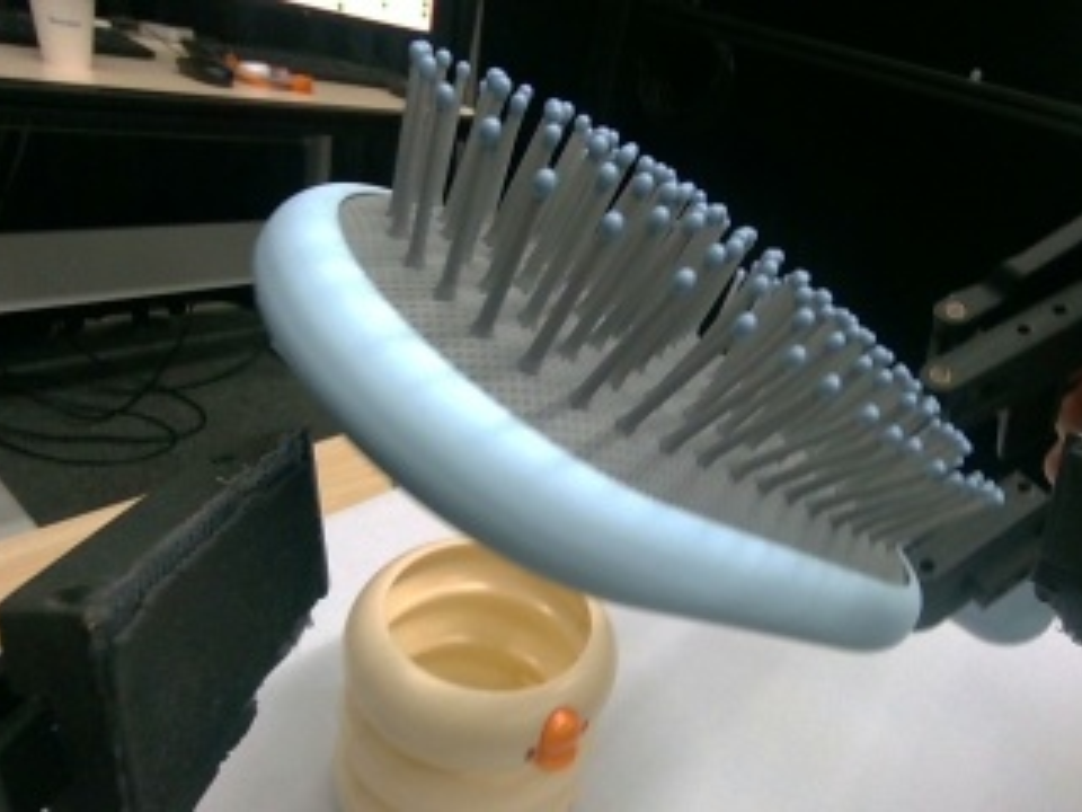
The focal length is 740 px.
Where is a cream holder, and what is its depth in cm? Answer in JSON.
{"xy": [478, 644], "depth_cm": 32.7}
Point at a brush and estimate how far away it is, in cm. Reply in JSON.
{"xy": [596, 461], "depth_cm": 6.0}
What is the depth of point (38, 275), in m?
1.363
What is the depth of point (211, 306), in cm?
204.1
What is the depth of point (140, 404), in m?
1.590
